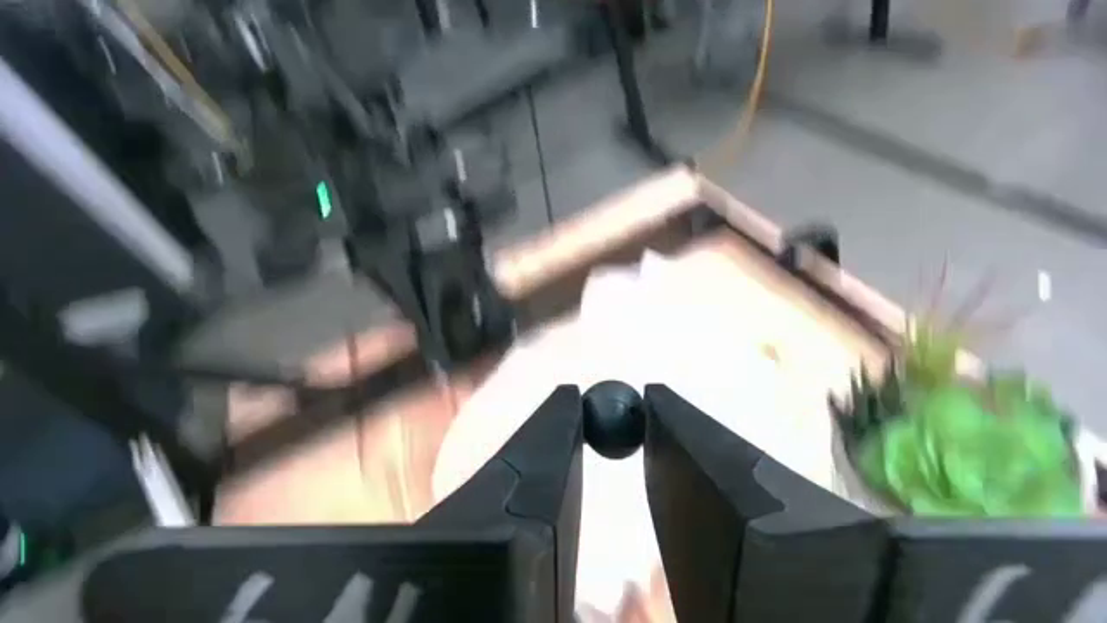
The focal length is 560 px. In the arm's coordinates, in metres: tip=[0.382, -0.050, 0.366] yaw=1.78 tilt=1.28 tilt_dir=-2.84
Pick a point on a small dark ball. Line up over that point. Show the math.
Small dark ball: at (613, 400)
Going straight down, the gripper lands at: (618, 408)
Offset right in the image ≈ 0.000 m
Offset up in the image ≈ -0.003 m
Image right, in the arm's axes = (cos(yaw), sin(yaw)) = (cos(1.78), sin(1.78)) = (-0.208, 0.978)
Image up, in the arm's axes = (-sin(yaw), cos(yaw)) = (-0.978, -0.208)
Move = offset right × image right + offset up × image up = 0.000 × (-0.208, 0.978) + (-0.003) × (-0.978, -0.208) = (0.003, 0.001) m
Goal = tip + move = (0.382, -0.050) + (0.003, 0.001) = (0.385, -0.049) m
Distance to move = √(0.003² + 0.001²) = 0.003 m
Lined up already (within 0.02 m)? 0.003 < 0.02, so yes
